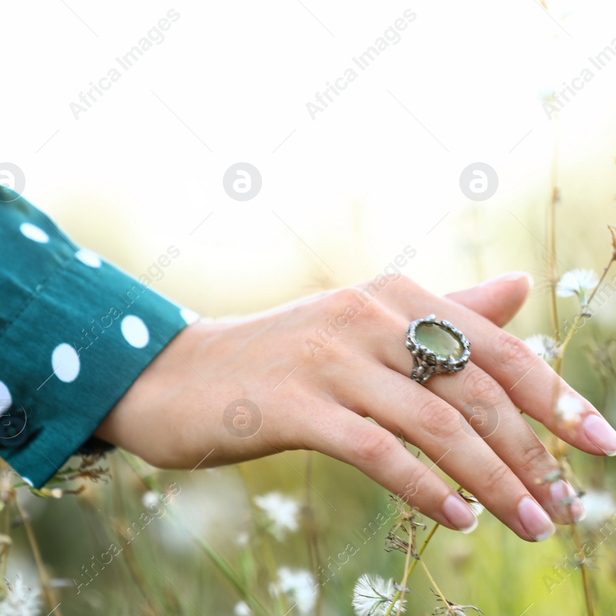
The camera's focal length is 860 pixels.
Give me the direct distance from the sleeve cuff near [63, 365] to the silver ring near [436, 347].
(A) 5.6 in (B) 3.3 in (C) 9.4 in
Answer:
A
What's the silver ring near [436, 347]'s width?
Answer:
1.0 in.
What is the distance between the camera and the silver ring near [436, 347]?
(A) 8.4 in (B) 12.8 in
Answer:
B
